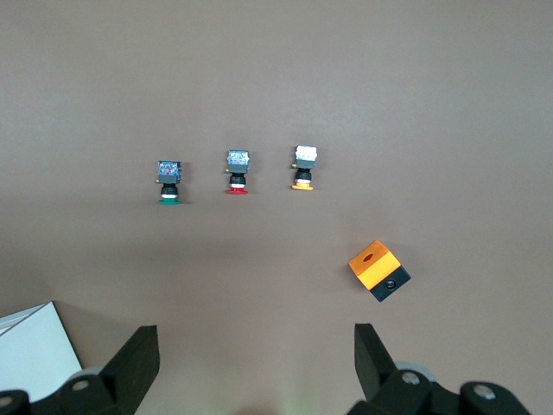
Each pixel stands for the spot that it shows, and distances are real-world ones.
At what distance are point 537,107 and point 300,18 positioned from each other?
1.503ft

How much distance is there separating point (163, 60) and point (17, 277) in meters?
0.505

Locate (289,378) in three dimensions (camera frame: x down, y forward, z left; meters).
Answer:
(0.355, 0.696, -0.022)

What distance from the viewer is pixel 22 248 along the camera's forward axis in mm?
637

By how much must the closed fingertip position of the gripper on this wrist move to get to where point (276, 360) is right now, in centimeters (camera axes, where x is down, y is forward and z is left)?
(25.3, 52.5, -0.6)

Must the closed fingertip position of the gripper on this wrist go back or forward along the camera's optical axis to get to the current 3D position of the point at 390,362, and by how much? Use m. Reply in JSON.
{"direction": "back", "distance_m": 0.048}

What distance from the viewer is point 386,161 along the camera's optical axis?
618mm

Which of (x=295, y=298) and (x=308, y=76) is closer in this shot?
(x=308, y=76)

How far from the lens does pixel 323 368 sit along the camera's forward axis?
2.275 ft

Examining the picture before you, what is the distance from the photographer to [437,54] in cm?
58.4

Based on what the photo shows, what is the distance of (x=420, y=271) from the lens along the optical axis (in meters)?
0.657

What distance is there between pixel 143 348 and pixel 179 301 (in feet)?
1.833

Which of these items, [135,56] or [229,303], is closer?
[135,56]

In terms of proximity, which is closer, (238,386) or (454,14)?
(454,14)

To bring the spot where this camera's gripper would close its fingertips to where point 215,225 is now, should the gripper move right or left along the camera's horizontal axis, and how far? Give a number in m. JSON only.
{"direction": "left", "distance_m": 0.109}

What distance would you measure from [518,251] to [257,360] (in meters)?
0.566

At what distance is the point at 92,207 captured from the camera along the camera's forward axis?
2.056 feet

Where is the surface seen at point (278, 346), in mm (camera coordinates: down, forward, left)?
(281, 683, 0)

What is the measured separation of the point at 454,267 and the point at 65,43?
826 mm

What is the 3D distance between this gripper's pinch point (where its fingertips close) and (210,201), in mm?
485

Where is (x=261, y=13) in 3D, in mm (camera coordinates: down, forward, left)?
(-335, 569, 29)

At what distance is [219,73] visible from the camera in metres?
0.587

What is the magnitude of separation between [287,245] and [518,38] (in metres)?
0.552

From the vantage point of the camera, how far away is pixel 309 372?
694 mm

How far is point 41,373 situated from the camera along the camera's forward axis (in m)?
0.580
